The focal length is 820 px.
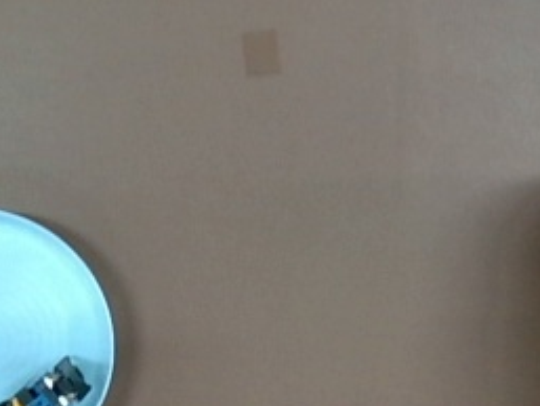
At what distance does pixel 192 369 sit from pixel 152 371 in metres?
0.028

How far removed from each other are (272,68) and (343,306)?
0.169m

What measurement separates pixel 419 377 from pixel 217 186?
193mm

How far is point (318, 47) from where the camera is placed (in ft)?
1.837

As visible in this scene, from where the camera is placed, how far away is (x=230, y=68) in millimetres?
563

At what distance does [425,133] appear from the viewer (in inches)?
21.94

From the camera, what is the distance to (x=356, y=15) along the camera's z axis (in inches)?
22.01

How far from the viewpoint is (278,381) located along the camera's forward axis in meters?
0.563

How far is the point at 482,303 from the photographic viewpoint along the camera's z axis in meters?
0.557

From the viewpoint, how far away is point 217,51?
563 mm

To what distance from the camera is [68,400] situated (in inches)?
21.46

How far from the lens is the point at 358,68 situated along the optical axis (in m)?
0.559

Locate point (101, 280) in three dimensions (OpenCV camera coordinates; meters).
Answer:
(-0.115, 0.054, 0.568)

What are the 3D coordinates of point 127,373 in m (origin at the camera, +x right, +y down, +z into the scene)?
(-0.099, 0.119, 0.568)

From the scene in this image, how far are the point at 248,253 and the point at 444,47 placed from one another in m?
0.193

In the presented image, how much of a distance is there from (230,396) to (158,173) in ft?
0.531

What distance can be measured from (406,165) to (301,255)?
9.5cm

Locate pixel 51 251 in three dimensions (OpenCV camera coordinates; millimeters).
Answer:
(-148, 34, 565)
